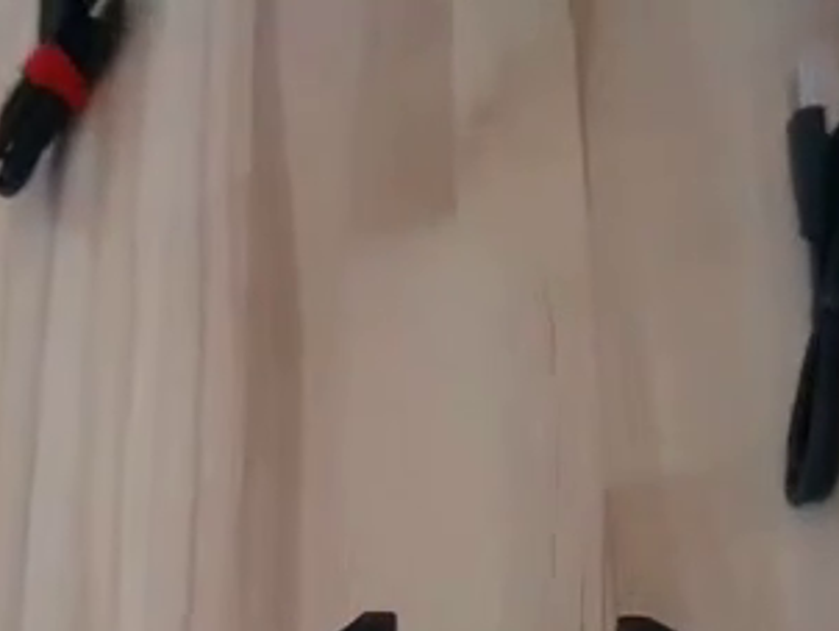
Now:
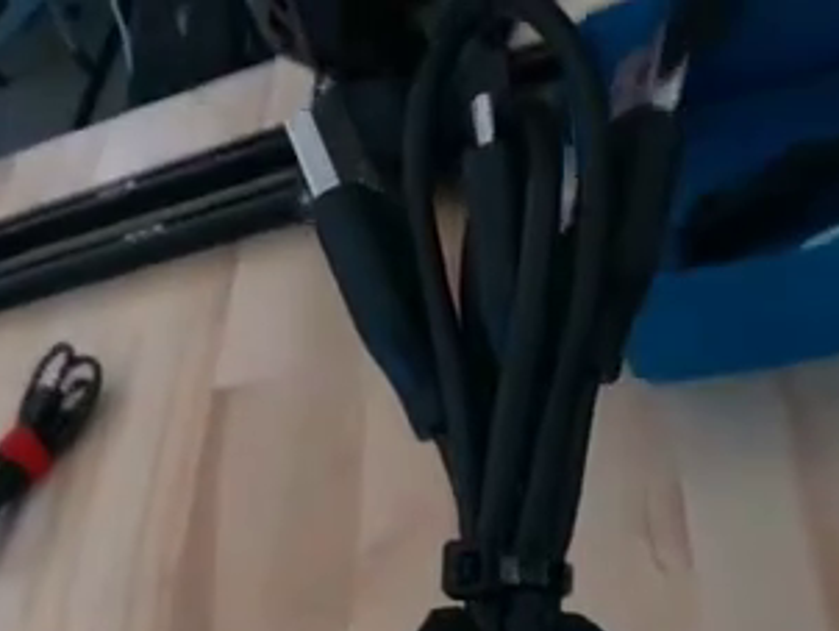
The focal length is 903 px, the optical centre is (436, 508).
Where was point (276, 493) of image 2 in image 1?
[351, 70]
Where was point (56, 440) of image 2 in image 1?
[89, 58]
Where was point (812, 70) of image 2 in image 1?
out of view
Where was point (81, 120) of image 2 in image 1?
out of view
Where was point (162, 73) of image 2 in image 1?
out of view
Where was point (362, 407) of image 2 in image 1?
out of view
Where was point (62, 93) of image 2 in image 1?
out of view
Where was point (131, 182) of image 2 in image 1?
out of view
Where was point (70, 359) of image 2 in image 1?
out of view
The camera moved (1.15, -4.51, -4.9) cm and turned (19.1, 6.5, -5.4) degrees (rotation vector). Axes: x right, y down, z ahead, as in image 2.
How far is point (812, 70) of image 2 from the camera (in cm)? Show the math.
In image 1: out of view, so can't triangulate
Depth by eye ≈ 43.5 cm
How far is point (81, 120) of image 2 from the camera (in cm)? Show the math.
In image 1: out of view, so can't triangulate
Depth by eye ≈ 262.4 cm
